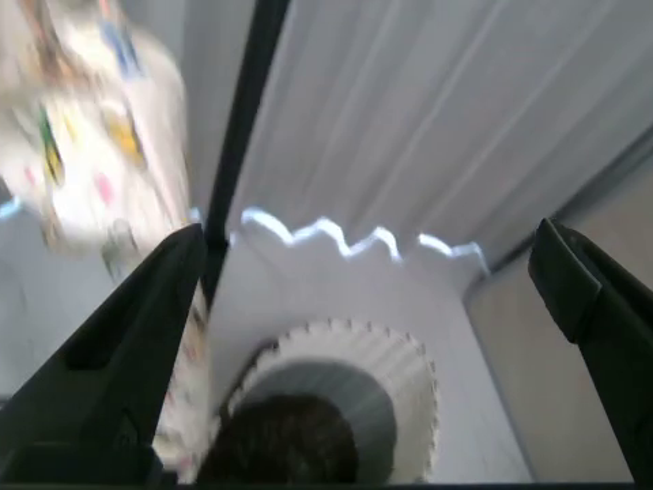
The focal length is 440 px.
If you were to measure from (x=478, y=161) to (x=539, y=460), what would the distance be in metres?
0.880

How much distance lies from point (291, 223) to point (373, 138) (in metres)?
0.401

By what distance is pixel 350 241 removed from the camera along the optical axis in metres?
1.465

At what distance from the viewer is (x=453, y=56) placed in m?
0.984

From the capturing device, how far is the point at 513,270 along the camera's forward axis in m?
1.377

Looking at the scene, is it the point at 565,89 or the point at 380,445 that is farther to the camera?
the point at 565,89

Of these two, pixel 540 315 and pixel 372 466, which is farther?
pixel 540 315

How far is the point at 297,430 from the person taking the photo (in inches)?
39.30

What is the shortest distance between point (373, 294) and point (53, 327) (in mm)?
857

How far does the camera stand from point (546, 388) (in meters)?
1.239

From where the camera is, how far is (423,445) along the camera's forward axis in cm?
71.0

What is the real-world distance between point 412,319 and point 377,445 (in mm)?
571

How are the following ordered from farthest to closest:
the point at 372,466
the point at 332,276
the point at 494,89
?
the point at 332,276 → the point at 494,89 → the point at 372,466

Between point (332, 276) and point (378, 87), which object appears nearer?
point (378, 87)

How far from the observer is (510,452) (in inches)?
49.99

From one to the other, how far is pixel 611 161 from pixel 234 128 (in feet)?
4.146

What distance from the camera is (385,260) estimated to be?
148.1 cm

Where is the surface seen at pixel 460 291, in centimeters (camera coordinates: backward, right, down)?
(-153.2, 46.8, 16.4)

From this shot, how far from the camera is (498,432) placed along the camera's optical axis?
1.293 metres

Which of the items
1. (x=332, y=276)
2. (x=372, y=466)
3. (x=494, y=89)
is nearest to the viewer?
(x=372, y=466)

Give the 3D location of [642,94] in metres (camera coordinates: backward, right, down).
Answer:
(-1.114, 0.821, -0.391)

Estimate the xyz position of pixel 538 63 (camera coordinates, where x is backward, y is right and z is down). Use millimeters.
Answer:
(-1032, 504, -433)

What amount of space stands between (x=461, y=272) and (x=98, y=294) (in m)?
1.159
